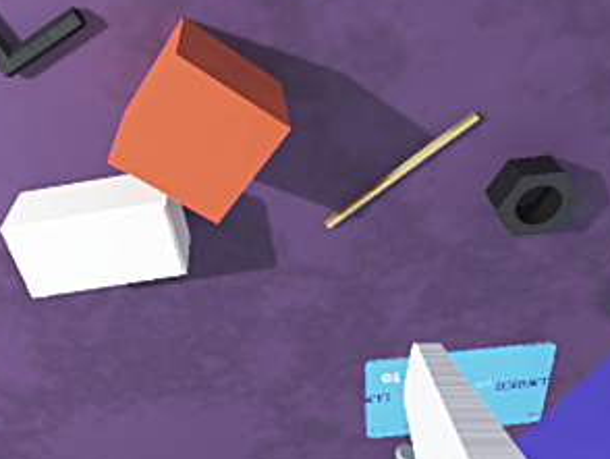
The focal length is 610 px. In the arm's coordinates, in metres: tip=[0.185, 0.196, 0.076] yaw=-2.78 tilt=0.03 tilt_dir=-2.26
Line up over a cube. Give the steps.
Cube: at (200, 123)
Spot straight below the gripper: (206, 149)
Offset right in the image ~ -0.001 m
Offset up in the image ~ 0.008 m
Image right, in the arm's axes = (cos(yaw), sin(yaw)) = (cos(-2.78), sin(-2.78)) = (-0.935, -0.354)
Image up, in the arm's axes = (-sin(yaw), cos(yaw)) = (0.354, -0.935)
Move = offset right * image right + offset up * image up = -0.001 * (-0.935, -0.354) + 0.008 * (0.354, -0.935) = (0.004, -0.007) m
Target = tip + move = (0.185, 0.196) + (0.004, -0.007) = (0.189, 0.189) m
Length of the move = sqrt(0.004**2 + (-0.007)**2) = 0.008 m
Lined up to begin with (within 0.02 m)? 0.008 < 0.02, so yes
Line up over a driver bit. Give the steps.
Driver bit: at (403, 169)
Spot straight below the gripper: (206, 149)
Offset right in the image ~ 0.070 m
Offset up in the image ~ -0.027 m
Image right, in the arm's axes = (cos(yaw), sin(yaw)) = (cos(-2.78), sin(-2.78)) = (-0.935, -0.354)
Image up, in the arm's axes = (-sin(yaw), cos(yaw)) = (0.354, -0.935)
Move = offset right * image right + offset up * image up = 0.070 * (-0.935, -0.354) + (-0.027) * (0.354, -0.935) = (-0.075, 0.000) m
Target = tip + move = (0.185, 0.196) + (-0.075, 0.000) = (0.110, 0.196) m
Length of the move = sqrt((-0.075)**2 + 0.000**2) = 0.075 m
Lined up to begin with (within 0.02 m)? 0.075 >= 0.02, so no
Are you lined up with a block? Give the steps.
Block: at (96, 235)
Spot straight below the gripper: (206, 149)
Offset right in the image ~ -0.039 m
Offset up in the image ~ -0.036 m
Image right, in the arm's axes = (cos(yaw), sin(yaw)) = (cos(-2.78), sin(-2.78)) = (-0.935, -0.354)
Image up, in the arm's axes = (-sin(yaw), cos(yaw)) = (0.354, -0.935)
Move = offset right * image right + offset up * image up = -0.039 * (-0.935, -0.354) + (-0.036) * (0.354, -0.935) = (0.024, 0.047) m
Target = tip + move = (0.185, 0.196) + (0.024, 0.047) = (0.209, 0.243) m
Length of the move = sqrt(0.024**2 + 0.047**2) = 0.053 m
Lined up (within 0.02 m)? 0.053 >= 0.02, so no
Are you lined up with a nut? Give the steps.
Nut: at (542, 206)
Spot straight below the gripper: (206, 149)
Offset right in the image ~ 0.124 m
Offset up in the image ~ -0.043 m
Image right, in the arm's axes = (cos(yaw), sin(yaw)) = (cos(-2.78), sin(-2.78)) = (-0.935, -0.354)
Image up, in the arm's axes = (-sin(yaw), cos(yaw)) = (0.354, -0.935)
Move = offset right * image right + offset up * image up = 0.124 * (-0.935, -0.354) + (-0.043) * (0.354, -0.935) = (-0.131, -0.004) m
Target = tip + move = (0.185, 0.196) + (-0.131, -0.004) = (0.054, 0.192) m
Length of the move = sqrt((-0.131)**2 + (-0.004)**2) = 0.131 m
Lined up (within 0.02 m)? 0.131 >= 0.02, so no
